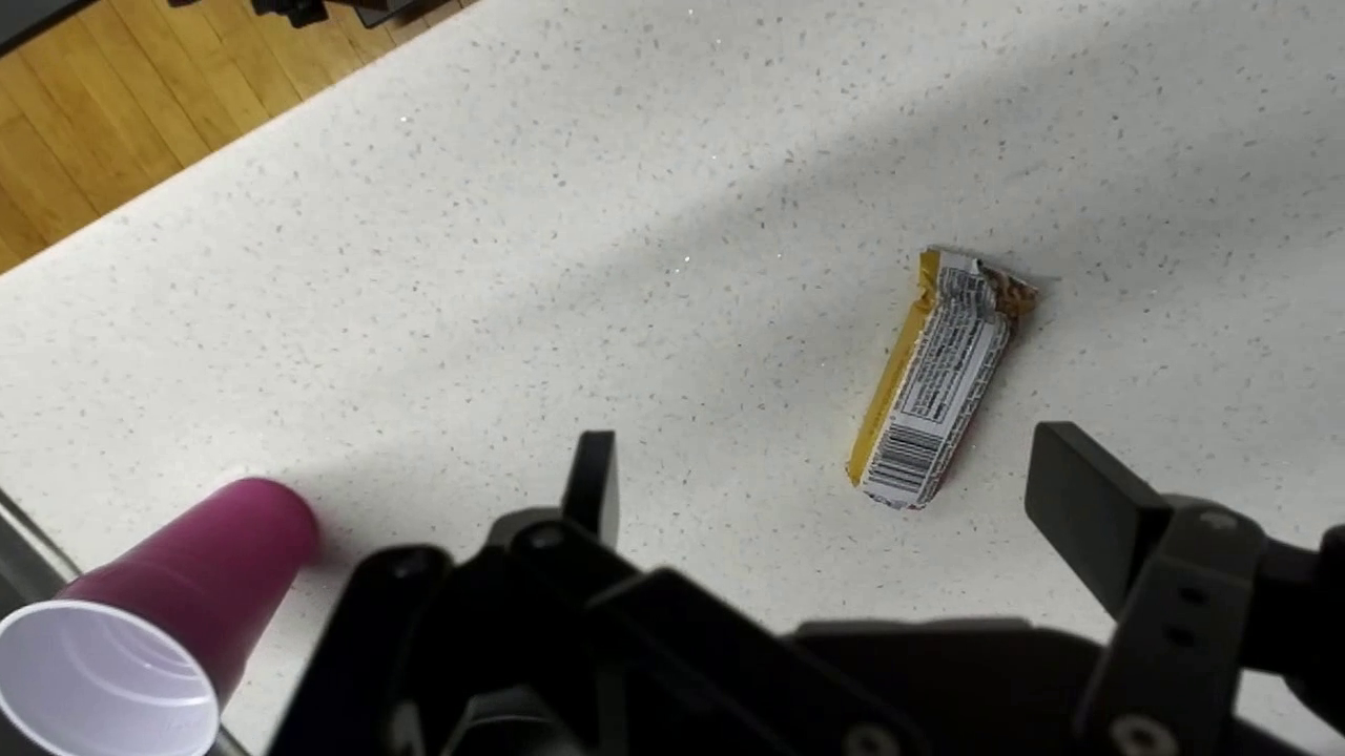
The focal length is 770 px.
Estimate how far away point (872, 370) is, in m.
0.37
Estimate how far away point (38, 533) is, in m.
0.43
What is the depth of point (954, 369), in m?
0.34
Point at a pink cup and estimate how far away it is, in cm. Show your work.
Pixel: (123, 654)
Edges: (123, 555), (219, 716)
Size in pixels = sqrt((219 - 123)^2 + (716 - 555)^2) = 187 px
Actual size: about 7.8 cm
Distance from the camera = focal length * actual size / size in pixels = 770 * 7.8 / 187 = 32.1 cm
